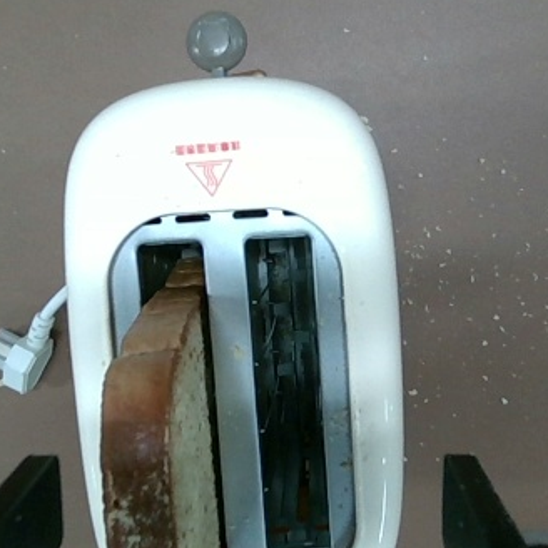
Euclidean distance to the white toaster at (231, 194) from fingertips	10.7 centimeters
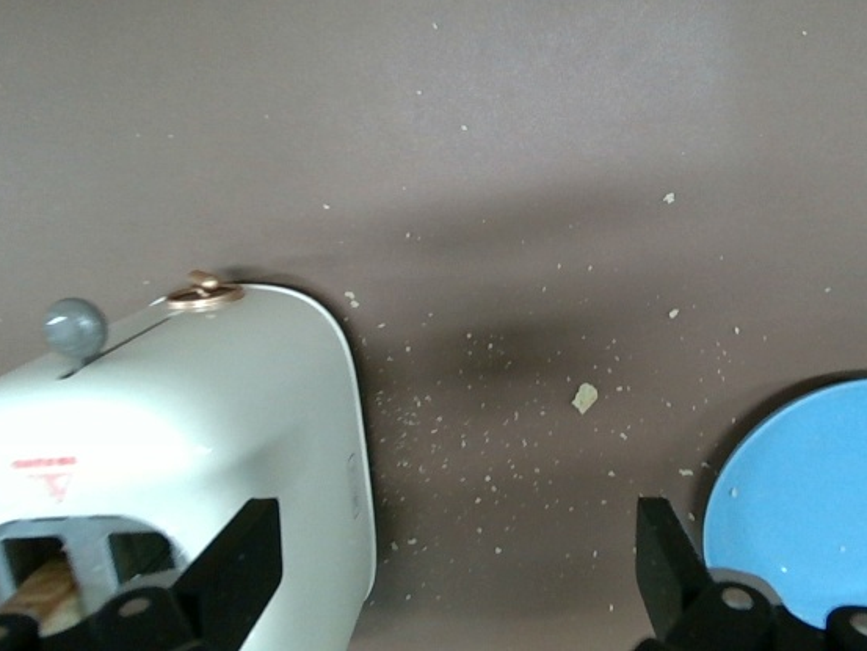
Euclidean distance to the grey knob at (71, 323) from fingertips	17.1 centimeters
